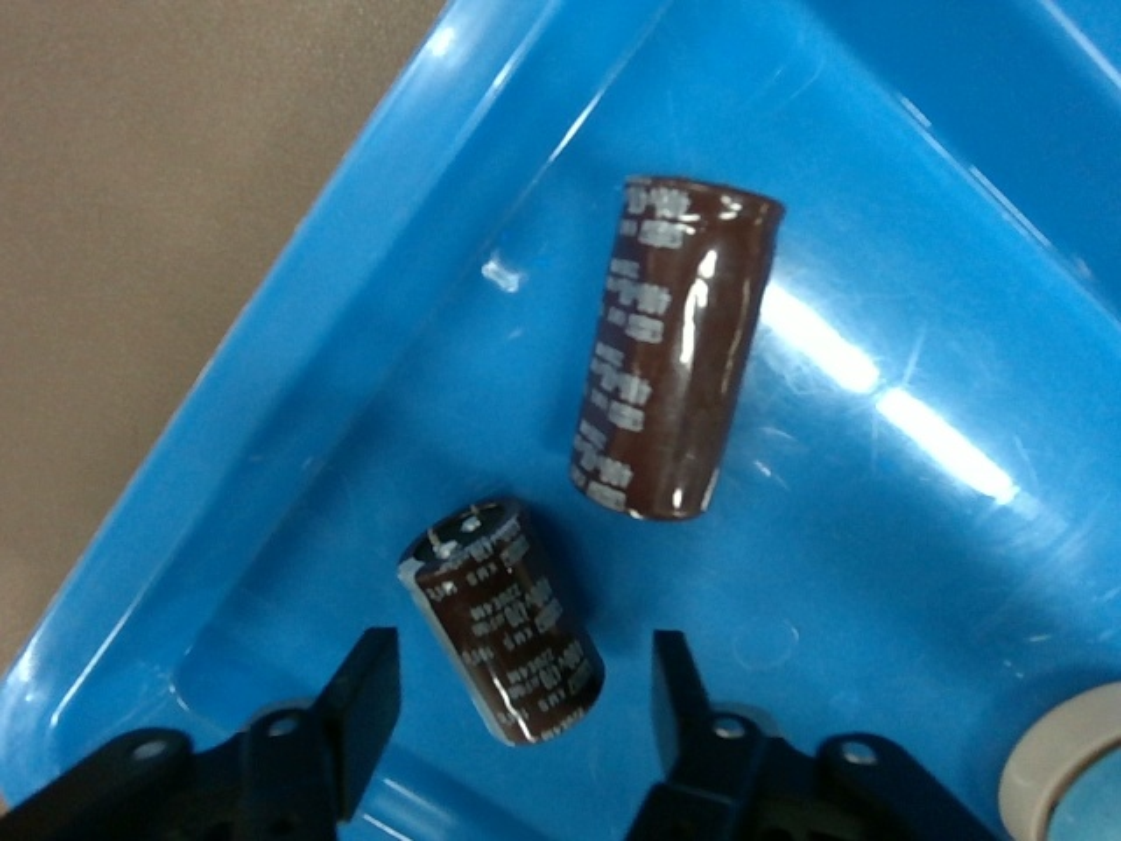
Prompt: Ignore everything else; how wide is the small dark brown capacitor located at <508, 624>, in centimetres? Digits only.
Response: 2.4

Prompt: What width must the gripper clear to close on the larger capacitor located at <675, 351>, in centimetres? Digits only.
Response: 2.8

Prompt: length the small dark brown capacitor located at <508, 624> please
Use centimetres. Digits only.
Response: 5.1

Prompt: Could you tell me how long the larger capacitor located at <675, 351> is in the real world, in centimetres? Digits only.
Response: 6.3

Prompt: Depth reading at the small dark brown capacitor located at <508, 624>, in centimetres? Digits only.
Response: 13.4

